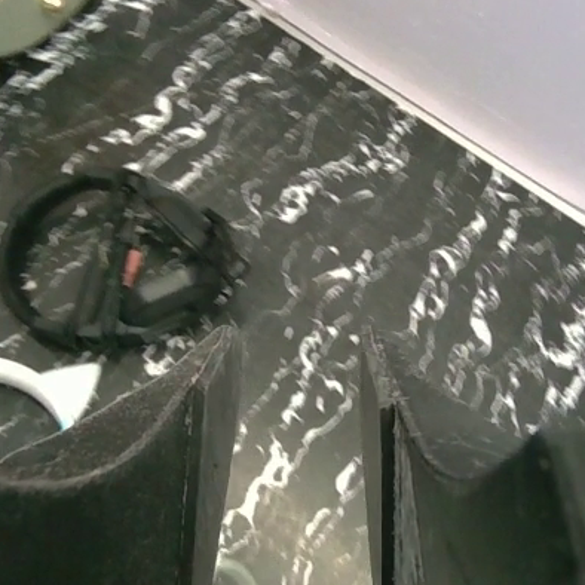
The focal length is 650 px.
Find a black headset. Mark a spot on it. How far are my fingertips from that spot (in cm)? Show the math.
Where the fingertips would meet: pixel (296, 339), depth ≈ 14.9 cm
Black headset: pixel (131, 309), depth ≈ 50.0 cm
Ahead = object depth − fingertip depth = 50.0 − 14.9 = 35.1 cm
Right of the fingertips ≈ -14.7 cm
Down from the fingertips ≈ 1.8 cm
Straight-line distance = √(ahead² + right² + down²) = √(35.1² + (-14.7)² + 1.8²) = 38.1 cm
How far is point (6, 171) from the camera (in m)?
0.601
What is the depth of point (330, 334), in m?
0.581
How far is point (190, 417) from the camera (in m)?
0.120
